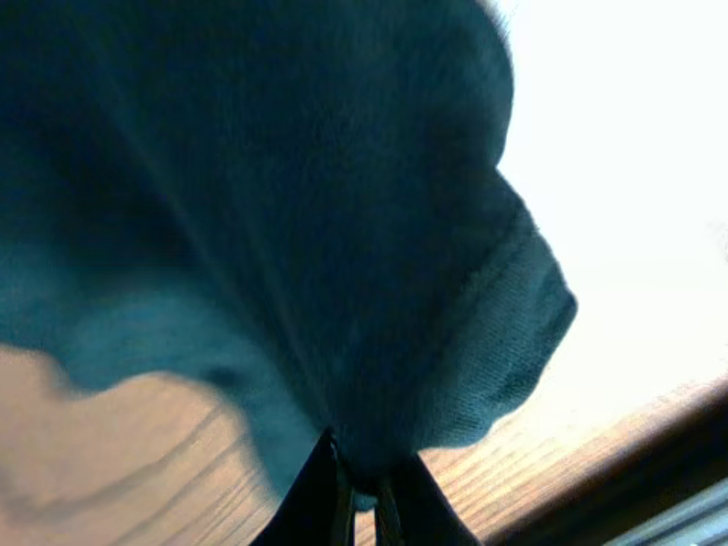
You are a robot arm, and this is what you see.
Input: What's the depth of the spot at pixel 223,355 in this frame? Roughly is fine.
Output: 14 centimeters.
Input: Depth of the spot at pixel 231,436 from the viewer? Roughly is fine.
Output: 16 centimeters.
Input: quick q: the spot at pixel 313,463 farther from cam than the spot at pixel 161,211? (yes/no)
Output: No.
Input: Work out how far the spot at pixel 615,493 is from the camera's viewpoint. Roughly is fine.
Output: 17 centimeters.
